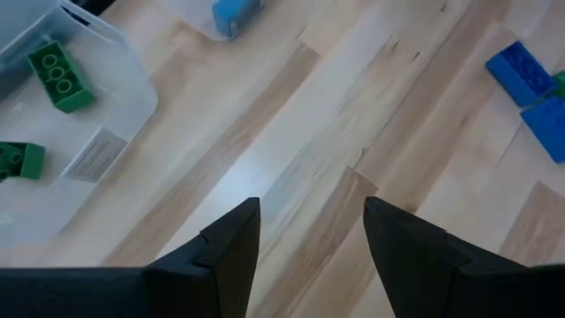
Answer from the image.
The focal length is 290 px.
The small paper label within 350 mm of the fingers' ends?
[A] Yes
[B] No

[A]

